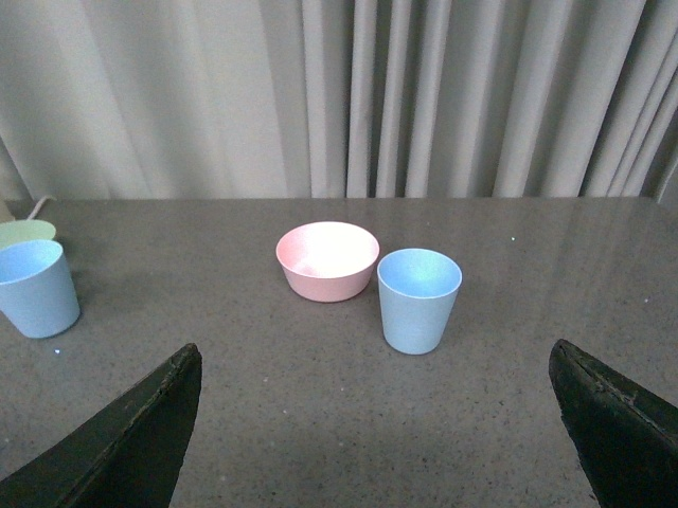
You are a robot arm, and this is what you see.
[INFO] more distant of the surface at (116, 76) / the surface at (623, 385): surface at (116, 76)
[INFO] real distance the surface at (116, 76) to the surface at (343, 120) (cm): 34
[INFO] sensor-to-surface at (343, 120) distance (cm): 65
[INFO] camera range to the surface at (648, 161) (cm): 67
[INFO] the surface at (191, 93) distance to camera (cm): 64
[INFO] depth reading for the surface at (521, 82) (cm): 62
